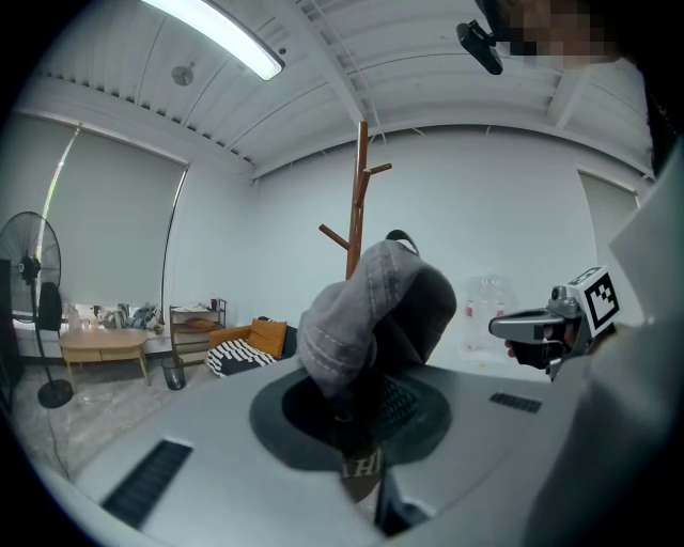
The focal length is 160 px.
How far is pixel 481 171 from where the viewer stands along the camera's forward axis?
0.97 meters

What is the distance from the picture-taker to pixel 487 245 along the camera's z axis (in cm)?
93.9

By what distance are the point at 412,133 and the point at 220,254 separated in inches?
107.02

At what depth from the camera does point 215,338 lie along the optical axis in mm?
1335

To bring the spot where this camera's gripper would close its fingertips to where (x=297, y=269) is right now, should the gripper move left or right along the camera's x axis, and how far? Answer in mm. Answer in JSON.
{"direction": "left", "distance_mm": 503}

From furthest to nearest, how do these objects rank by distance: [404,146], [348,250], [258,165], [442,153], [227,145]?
[258,165] > [227,145] > [404,146] > [442,153] > [348,250]

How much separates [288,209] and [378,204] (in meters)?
1.14

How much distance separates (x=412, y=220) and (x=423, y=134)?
0.96 m

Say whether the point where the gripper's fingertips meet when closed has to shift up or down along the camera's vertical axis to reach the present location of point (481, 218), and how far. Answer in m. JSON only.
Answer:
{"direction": "up", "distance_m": 0.474}

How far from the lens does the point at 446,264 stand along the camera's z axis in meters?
1.07

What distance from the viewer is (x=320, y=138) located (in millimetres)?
1532

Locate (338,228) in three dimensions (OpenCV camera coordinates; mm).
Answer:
(-54, -442, 1521)

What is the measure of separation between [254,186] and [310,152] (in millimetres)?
1184

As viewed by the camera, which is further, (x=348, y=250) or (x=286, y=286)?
(x=286, y=286)

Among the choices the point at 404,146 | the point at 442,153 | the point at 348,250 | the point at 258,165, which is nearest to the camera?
the point at 348,250

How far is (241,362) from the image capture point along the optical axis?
1.19 metres

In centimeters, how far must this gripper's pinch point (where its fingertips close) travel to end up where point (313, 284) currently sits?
150.0

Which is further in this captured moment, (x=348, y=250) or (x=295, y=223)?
(x=295, y=223)

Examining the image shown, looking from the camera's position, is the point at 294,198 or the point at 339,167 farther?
the point at 294,198

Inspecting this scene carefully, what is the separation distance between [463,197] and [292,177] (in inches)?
77.82

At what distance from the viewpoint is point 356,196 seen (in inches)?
14.86

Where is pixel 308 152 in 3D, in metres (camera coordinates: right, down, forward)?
(-0.425, -1.458, 1.641)

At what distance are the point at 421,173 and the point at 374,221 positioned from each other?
0.61 meters

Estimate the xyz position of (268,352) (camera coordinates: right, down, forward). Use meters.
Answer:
(-0.749, 0.784, 1.435)

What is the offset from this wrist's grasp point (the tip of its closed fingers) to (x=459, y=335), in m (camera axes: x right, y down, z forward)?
(0.783, 0.376, 0.822)

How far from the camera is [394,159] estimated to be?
132.4 centimetres

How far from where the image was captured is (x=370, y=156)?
144.1 centimetres
